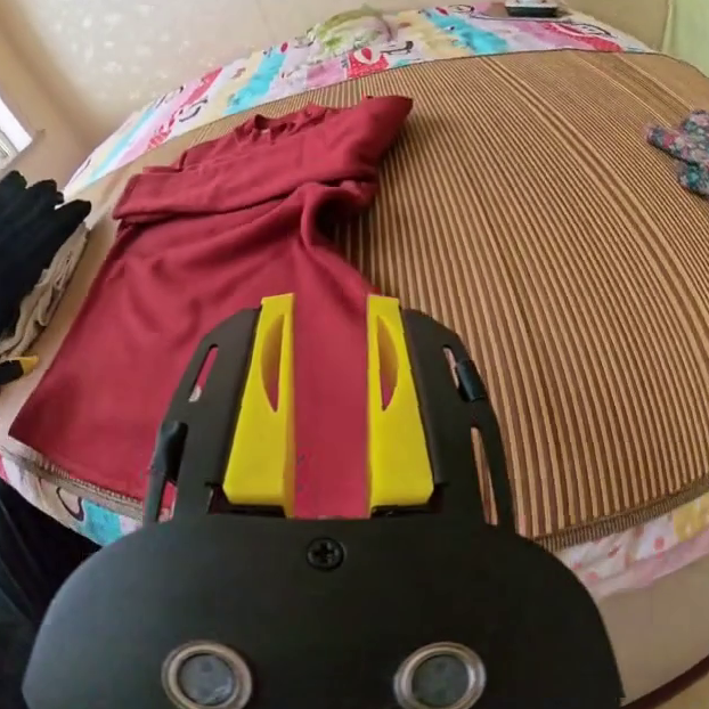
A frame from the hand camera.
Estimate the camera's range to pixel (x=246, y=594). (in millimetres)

42

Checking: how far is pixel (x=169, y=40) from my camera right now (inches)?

31.5

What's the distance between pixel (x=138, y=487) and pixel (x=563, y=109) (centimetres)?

71.5

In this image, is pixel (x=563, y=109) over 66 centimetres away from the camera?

No

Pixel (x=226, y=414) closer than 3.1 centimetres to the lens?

No

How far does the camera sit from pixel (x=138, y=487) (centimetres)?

23.6

